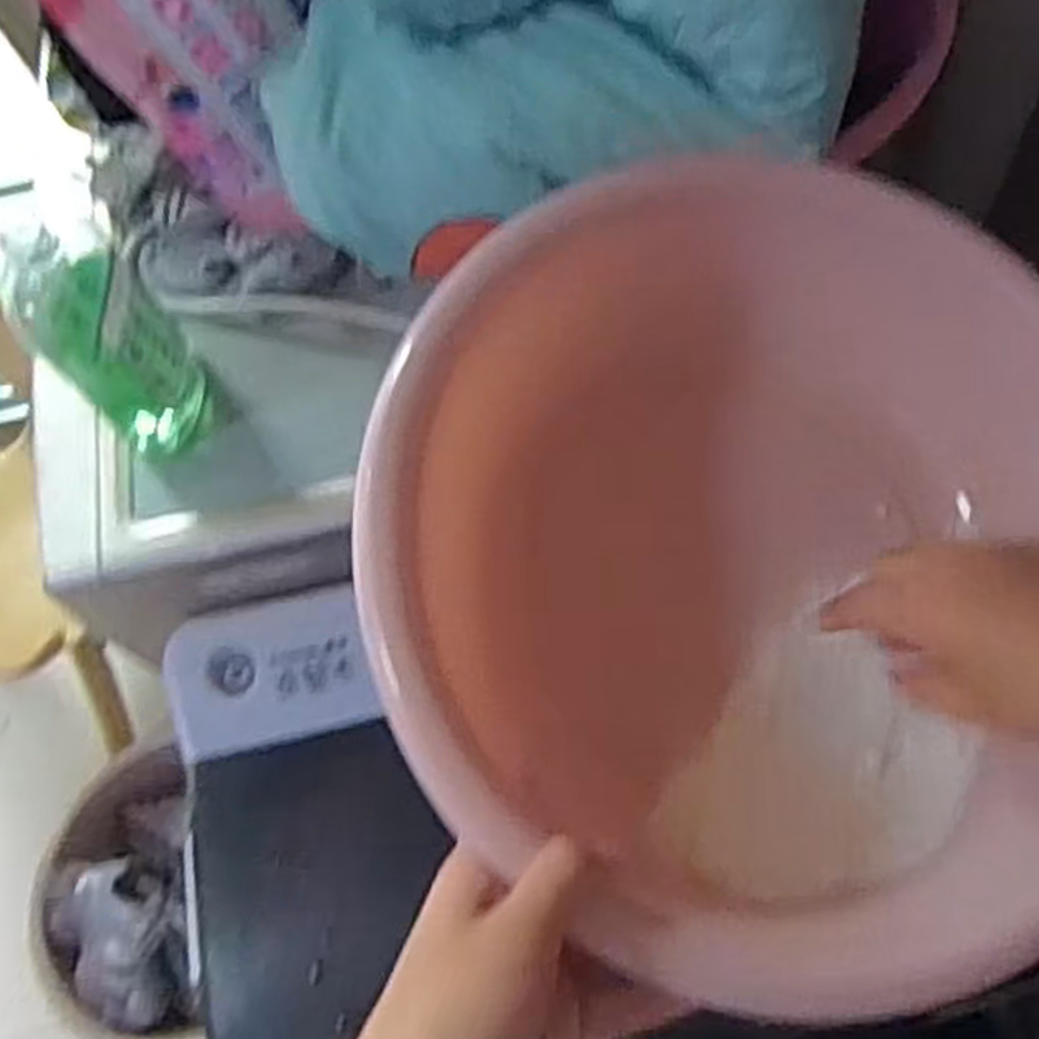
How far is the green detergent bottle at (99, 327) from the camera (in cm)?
63.5
